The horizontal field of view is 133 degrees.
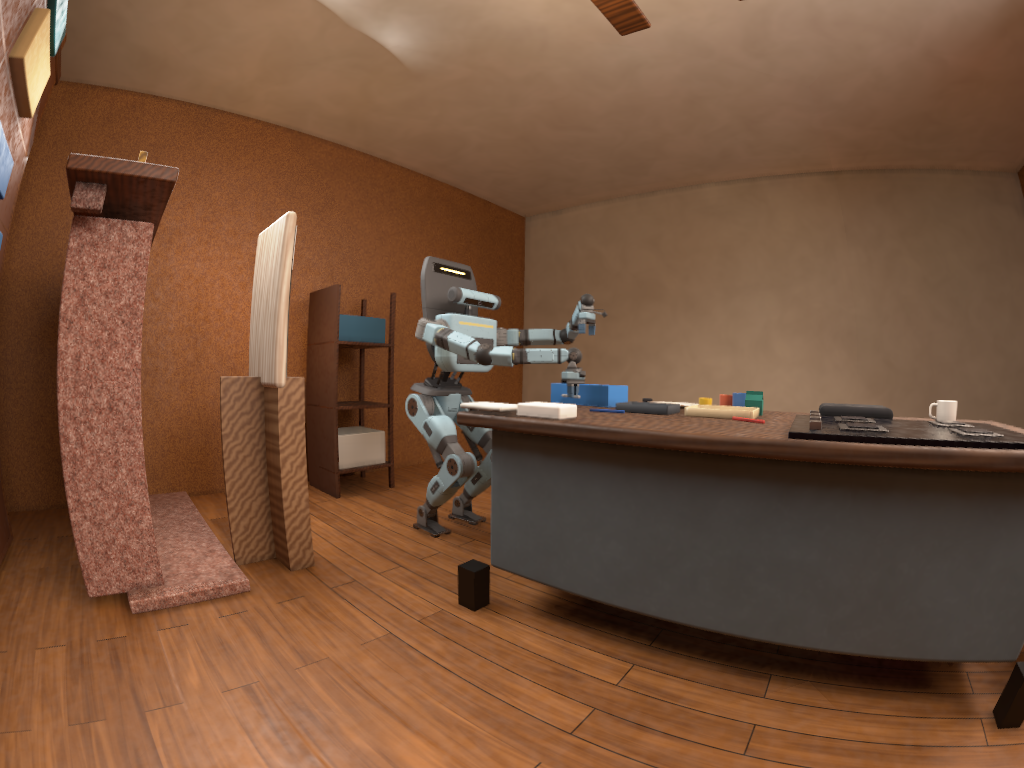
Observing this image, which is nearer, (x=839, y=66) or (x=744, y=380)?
(x=839, y=66)

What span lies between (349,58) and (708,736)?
3723 millimetres

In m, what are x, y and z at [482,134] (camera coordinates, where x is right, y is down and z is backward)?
(-0.255, -2.157, -3.381)

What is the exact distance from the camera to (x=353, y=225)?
360.1cm

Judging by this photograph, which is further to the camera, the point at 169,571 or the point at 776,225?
the point at 776,225

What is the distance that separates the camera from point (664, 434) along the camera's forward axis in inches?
43.55

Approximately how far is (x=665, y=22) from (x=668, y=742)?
3.22 metres

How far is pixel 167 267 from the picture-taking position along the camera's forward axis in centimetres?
237.2

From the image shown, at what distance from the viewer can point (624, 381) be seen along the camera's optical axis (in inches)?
185.55

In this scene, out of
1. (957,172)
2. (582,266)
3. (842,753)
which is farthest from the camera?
(582,266)

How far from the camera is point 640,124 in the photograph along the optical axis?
3066 millimetres

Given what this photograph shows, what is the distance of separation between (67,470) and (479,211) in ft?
15.38

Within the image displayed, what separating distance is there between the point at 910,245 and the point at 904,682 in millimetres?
3842

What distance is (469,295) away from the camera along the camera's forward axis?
2320mm

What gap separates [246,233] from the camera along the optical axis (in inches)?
111.64

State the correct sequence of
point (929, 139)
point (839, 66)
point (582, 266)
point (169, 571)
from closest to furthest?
point (169, 571) < point (839, 66) < point (929, 139) < point (582, 266)

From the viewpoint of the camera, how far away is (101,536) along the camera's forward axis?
1.07 meters

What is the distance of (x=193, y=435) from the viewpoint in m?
2.59

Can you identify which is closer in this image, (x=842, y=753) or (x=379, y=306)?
(x=842, y=753)

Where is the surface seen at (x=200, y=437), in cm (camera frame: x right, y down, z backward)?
(-227.3, 39.0, -263.8)

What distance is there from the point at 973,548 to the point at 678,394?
3.77m

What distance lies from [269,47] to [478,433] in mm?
2854

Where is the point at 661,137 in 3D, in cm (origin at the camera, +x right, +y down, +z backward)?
(128.8, -212.4, -323.2)
